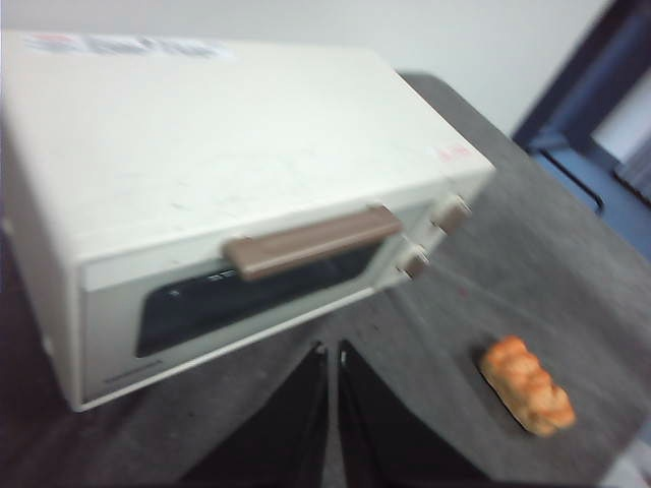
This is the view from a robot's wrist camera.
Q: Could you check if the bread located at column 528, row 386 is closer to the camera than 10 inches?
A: No.
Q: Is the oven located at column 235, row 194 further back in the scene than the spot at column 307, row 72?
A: No.
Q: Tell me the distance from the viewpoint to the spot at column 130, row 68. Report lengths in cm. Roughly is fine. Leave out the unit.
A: 33
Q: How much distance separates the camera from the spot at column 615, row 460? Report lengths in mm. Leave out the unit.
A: 517
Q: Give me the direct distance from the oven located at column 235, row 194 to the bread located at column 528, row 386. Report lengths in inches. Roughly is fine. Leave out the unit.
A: 15
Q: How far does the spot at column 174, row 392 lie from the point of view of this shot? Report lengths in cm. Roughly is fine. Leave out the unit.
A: 39
